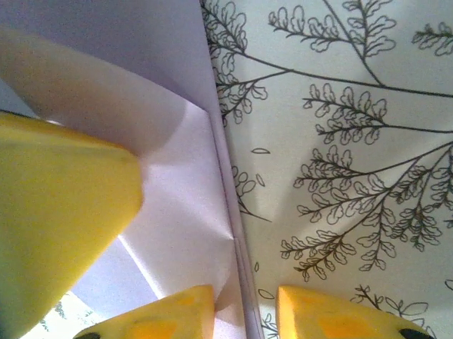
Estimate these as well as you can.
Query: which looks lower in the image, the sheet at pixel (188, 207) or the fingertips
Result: In the image, the fingertips appear lower than the sheet at pixel (188, 207).
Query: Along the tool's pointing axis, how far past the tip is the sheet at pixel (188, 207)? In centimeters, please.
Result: Roughly 1.2 cm ahead of the tips.
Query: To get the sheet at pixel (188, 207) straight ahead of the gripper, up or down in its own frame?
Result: You'd move up.
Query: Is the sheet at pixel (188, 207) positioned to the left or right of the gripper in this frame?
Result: That's left.
